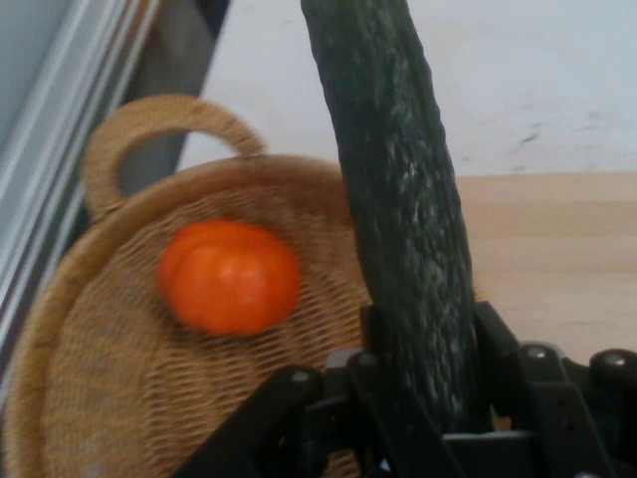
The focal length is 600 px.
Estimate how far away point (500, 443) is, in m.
0.111
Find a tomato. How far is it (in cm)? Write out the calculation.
Location: (230, 278)
Endpoints: (157, 275), (301, 280)
Apparent size = √((301 − 157)² + (280 − 275)²) = 144 px
Physical size ≈ 8.1 cm
Depth = focal length × physical size ÷ apparent size = 600 × 8.1 ÷ 144 = 33.8 cm
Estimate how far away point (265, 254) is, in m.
0.333
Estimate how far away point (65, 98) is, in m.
0.483
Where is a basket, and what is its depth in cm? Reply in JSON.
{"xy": [101, 399], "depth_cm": 35.8}
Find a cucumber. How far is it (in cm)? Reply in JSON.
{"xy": [398, 199], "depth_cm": 16.2}
